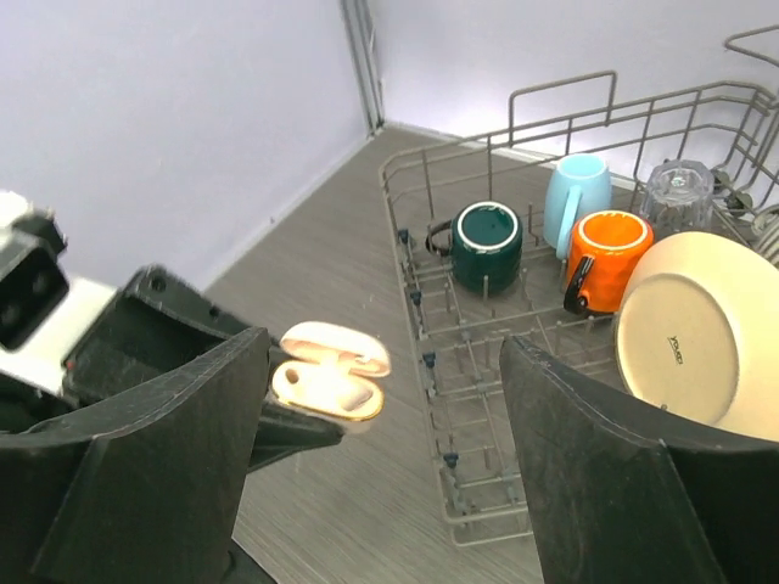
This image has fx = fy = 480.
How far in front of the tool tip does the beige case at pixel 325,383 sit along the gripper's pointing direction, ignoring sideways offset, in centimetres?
approximately 2.8 cm
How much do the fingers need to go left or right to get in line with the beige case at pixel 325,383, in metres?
left 0.028 m
